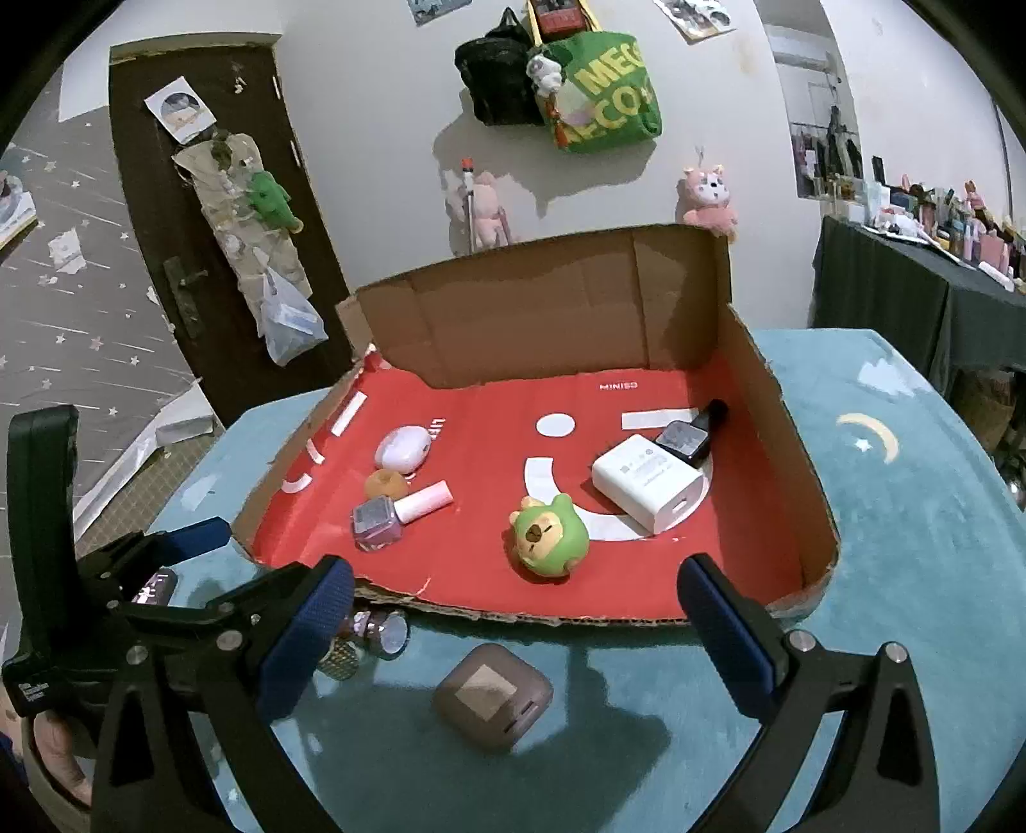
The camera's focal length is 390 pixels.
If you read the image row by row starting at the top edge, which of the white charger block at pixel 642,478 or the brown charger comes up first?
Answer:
the white charger block
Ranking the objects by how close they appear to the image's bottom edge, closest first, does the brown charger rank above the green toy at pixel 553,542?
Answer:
yes
